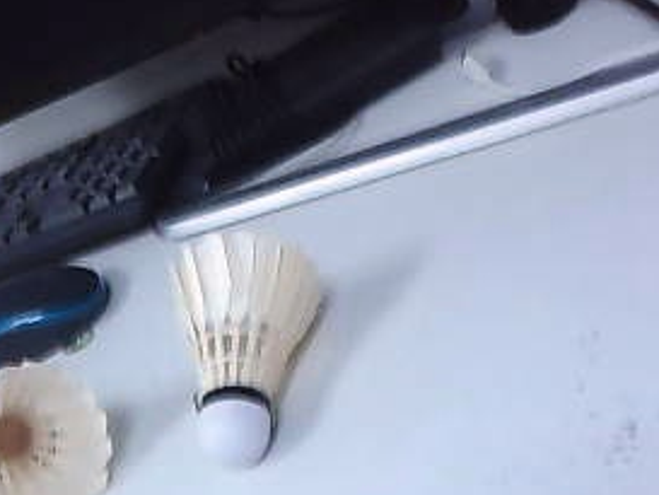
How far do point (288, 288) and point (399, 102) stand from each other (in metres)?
0.196

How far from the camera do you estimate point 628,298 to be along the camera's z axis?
367 mm

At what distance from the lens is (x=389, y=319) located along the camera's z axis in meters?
0.425

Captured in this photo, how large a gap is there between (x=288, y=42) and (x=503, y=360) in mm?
323

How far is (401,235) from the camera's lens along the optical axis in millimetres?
471

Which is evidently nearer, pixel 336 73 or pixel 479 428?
pixel 479 428

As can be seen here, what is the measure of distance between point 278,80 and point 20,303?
183mm

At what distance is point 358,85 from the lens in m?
0.587

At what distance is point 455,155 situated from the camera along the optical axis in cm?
50.4

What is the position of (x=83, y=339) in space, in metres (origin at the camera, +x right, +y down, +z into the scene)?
(-0.124, 0.046, 0.543)

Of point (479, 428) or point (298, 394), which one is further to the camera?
point (298, 394)

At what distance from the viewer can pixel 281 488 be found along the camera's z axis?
37.7 cm

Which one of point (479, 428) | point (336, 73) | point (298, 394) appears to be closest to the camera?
point (479, 428)

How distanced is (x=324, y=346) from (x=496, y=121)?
0.134 meters

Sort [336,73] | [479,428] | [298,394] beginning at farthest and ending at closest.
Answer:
[336,73], [298,394], [479,428]

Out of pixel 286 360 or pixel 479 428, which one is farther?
pixel 286 360

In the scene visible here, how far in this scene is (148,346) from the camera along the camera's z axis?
507 millimetres

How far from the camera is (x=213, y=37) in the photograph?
66.4 centimetres

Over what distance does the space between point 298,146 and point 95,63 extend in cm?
11.8

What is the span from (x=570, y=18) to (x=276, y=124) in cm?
15.7

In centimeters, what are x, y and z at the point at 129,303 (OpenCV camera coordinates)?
(-10.2, 2.8, 55.3)

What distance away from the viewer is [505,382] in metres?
0.364

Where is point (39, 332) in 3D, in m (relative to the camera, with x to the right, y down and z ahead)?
(-0.145, 0.042, 0.540)
